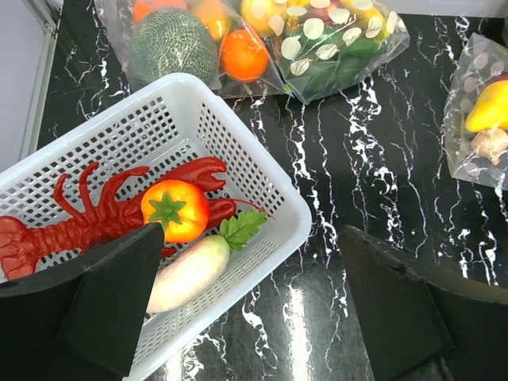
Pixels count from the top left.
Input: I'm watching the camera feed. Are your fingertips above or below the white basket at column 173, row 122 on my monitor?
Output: below
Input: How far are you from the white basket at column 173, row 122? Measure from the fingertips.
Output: 327 millimetres
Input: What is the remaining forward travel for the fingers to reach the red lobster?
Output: 137 millimetres
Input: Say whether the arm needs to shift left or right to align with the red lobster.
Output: left
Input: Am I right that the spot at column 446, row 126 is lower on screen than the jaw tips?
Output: no
